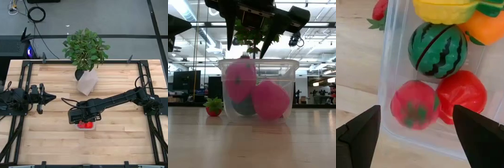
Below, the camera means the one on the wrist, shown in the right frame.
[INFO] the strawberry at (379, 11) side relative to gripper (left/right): Left.
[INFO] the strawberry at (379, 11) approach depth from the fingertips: 9cm.
